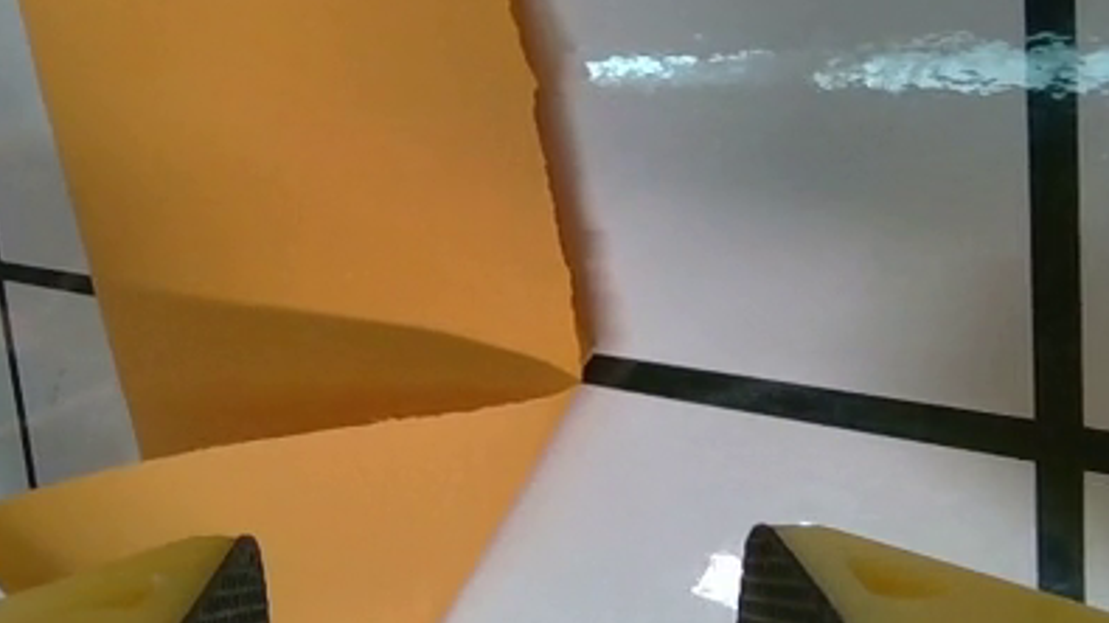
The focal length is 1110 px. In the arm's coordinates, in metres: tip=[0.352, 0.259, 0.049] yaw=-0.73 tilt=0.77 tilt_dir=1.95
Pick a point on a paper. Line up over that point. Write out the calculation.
Paper: at (256, 57)
Where the gripper would land: (726, 452)
Offset right in the picture ≈ -0.074 m
Offset up in the picture ≈ 0.042 m
Picture right, in the arm's axes = (cos(yaw), sin(yaw)) = (cos(-0.73), sin(-0.73)) = (0.745, -0.667)
Picture up, in the arm's axes = (-sin(yaw), cos(yaw)) = (0.667, 0.745)
Move = offset right × picture right + offset up × picture up = -0.074 × (0.745, -0.667) + 0.042 × (0.667, 0.745) = (-0.027, 0.081) m
Target = tip + move = (0.352, 0.259) + (-0.027, 0.081) = (0.325, 0.340) m
Distance to move = √((-0.027)² + 0.081²) = 0.085 m
Already lined up (within 0.02 m)? 0.085 ≥ 0.02, so no
